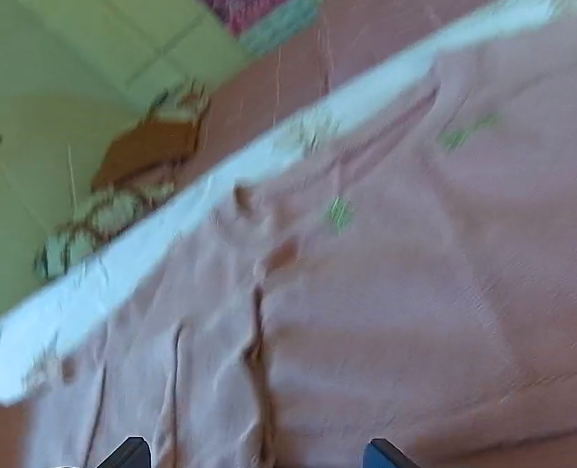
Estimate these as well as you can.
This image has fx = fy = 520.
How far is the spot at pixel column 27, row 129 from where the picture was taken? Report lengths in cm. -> 169.0
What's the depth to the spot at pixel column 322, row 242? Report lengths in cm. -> 26.0
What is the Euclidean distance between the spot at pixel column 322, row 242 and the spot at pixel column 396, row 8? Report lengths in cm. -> 113.4
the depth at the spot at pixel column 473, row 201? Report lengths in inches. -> 8.2
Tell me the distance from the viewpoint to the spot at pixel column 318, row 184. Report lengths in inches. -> 12.2
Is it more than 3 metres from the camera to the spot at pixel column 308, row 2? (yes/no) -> No.
